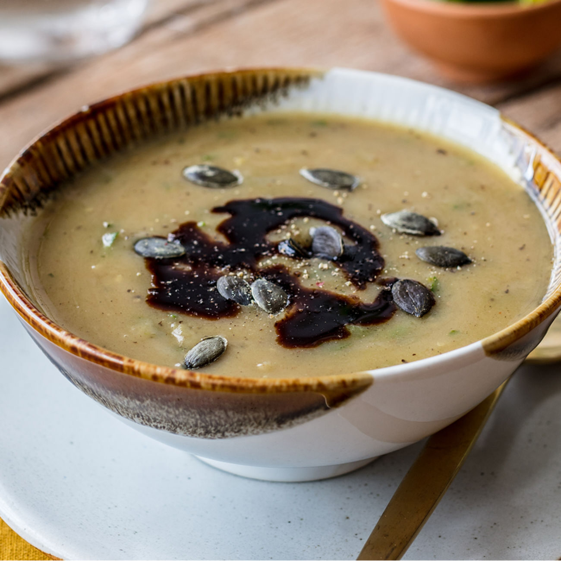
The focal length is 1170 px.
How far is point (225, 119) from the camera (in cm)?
35.4
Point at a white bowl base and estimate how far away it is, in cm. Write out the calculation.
Position in the image: (287, 471)
Edge pixels: (196, 457), (375, 459)
Apparent size = sqrt((375 - 196)^2 + (459 - 457)^2) = 179 px
Physical size ≈ 4.2 cm
Depth = focal length * physical size / apparent size = 1170 * 4.2 / 179 = 27.5 cm
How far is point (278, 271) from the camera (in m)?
0.288
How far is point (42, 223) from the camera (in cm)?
30.7
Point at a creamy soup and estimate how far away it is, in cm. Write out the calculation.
Position in the image: (277, 228)
Edge pixels: (29, 255), (548, 243)
Apparent size = sqrt((548 - 29)^2 + (255 - 243)^2) = 519 px
Physical size ≈ 13.2 cm
Depth = focal length * physical size / apparent size = 1170 * 13.2 / 519 = 29.8 cm
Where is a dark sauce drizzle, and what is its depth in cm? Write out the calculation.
Position in the image: (252, 248)
Edge pixels: (146, 258), (390, 285)
Apparent size = sqrt((390 - 146)^2 + (285 - 258)^2) = 245 px
Physical size ≈ 6.0 cm
Depth = focal length * physical size / apparent size = 1170 * 6.0 / 245 = 28.7 cm
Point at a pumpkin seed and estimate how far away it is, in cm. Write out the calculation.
Position in the image: (410, 223)
Edge pixels: (380, 216), (439, 230)
Apparent size = sqrt((439 - 380)^2 + (230 - 216)^2) = 61 px
Physical size ≈ 1.6 cm
Depth = focal length * physical size / apparent size = 1170 * 1.6 / 61 = 30.7 cm
